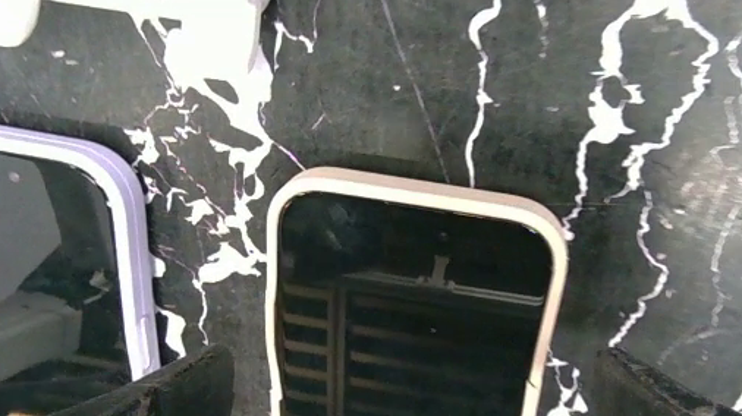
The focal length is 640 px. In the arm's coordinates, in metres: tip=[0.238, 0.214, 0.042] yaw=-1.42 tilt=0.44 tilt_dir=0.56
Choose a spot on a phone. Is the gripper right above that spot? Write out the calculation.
Phone: at (417, 267)
Where the gripper would land: (426, 314)
Offset right in the picture ≈ -0.002 m
Offset up in the picture ≈ 0.014 m
Picture right, in the arm's axes = (cos(yaw), sin(yaw)) = (cos(-1.42), sin(-1.42)) = (0.150, -0.989)
Picture up, in the arm's axes = (-sin(yaw), cos(yaw)) = (0.989, 0.150)
Move = offset right × picture right + offset up × picture up = -0.002 × (0.150, -0.989) + 0.014 × (0.989, 0.150) = (0.014, 0.004) m
Target = tip + move = (0.238, 0.214) + (0.014, 0.004) = (0.252, 0.218) m
Distance to move = √(0.014² + 0.004²) = 0.015 m
Lined up (within 0.02 m)? 0.015 < 0.02, so yes
